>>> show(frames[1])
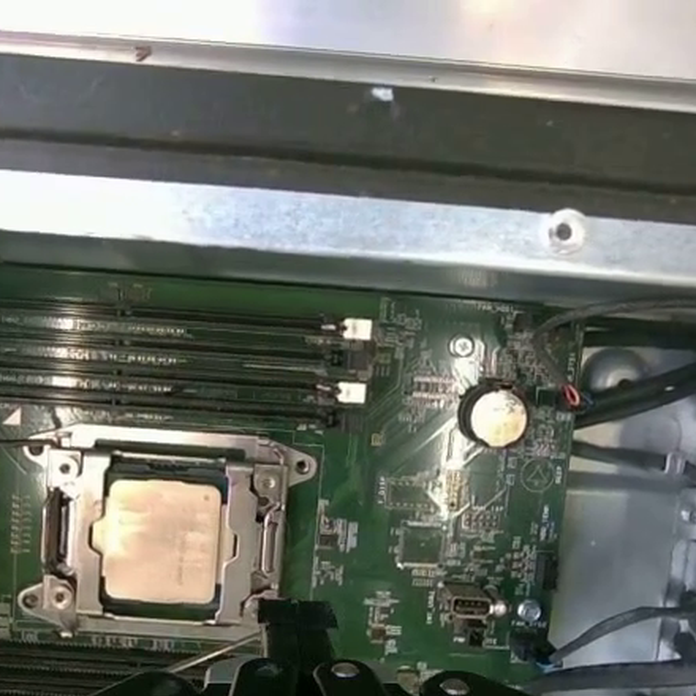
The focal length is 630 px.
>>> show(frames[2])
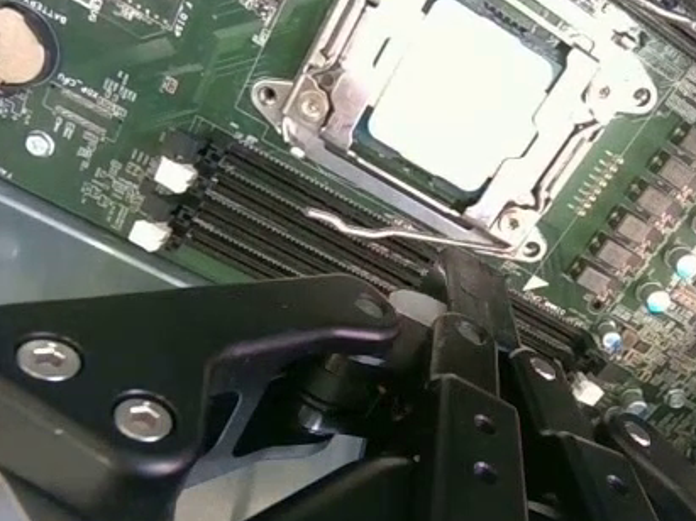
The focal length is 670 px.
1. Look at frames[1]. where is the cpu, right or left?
left
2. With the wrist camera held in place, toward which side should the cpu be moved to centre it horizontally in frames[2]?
left
